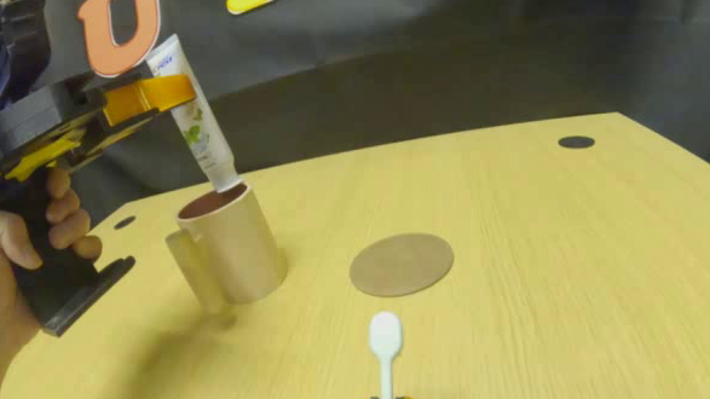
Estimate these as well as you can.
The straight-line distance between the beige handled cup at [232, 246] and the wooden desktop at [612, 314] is 29 cm.
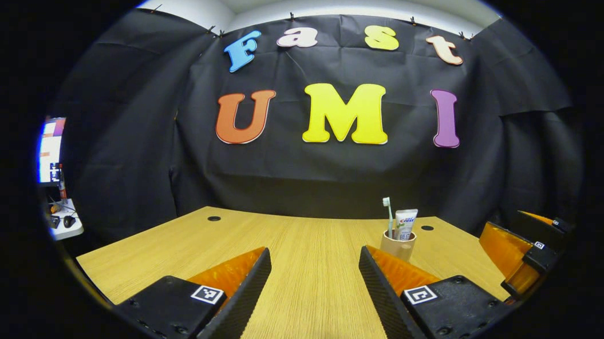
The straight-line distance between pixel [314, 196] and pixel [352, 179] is 14 cm.
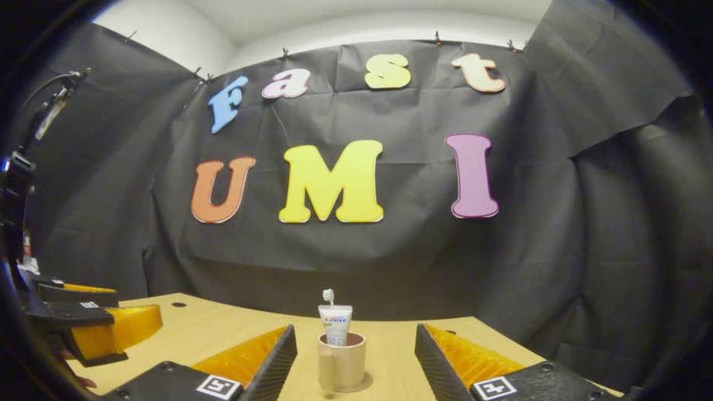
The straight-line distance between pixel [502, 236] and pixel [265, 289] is 82 cm.
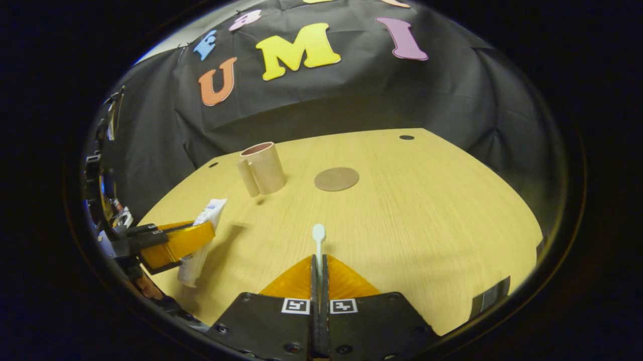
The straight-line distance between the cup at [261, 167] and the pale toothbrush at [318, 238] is 20 cm.
